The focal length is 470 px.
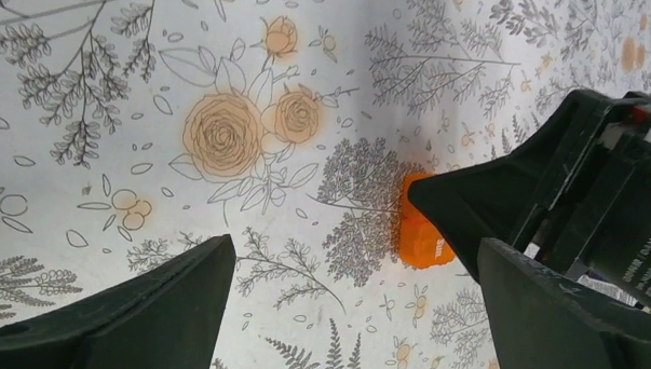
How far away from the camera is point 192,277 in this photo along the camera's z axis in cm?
11.7

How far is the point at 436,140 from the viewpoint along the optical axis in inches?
12.25

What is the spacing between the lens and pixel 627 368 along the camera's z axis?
65 mm

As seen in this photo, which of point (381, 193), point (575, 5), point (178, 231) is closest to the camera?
point (178, 231)

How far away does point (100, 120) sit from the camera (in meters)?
0.186

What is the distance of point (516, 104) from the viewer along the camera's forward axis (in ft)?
1.209

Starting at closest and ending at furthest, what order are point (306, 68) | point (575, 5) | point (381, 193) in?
point (306, 68) → point (381, 193) → point (575, 5)

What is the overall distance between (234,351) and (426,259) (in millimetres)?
128

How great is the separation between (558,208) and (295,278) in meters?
0.138

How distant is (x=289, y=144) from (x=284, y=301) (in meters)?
0.084

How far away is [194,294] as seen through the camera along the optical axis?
0.118 metres

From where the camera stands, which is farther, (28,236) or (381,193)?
(381,193)

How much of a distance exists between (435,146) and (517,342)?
0.214 metres

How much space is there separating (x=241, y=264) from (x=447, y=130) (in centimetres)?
17.1

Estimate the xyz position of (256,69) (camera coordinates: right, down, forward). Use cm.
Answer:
(-3.2, -5.5, 22.4)

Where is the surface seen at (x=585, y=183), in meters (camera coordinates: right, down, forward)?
(0.113, 0.000, 0.192)

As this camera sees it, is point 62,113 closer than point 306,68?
Yes

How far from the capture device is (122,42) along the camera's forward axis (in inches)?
7.38

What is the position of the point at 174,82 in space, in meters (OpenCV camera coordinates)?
(-0.063, -0.043, 0.201)

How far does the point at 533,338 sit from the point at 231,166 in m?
0.158

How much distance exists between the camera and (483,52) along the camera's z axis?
1.090ft

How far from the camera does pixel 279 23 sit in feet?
0.747

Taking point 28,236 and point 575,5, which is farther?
point 575,5
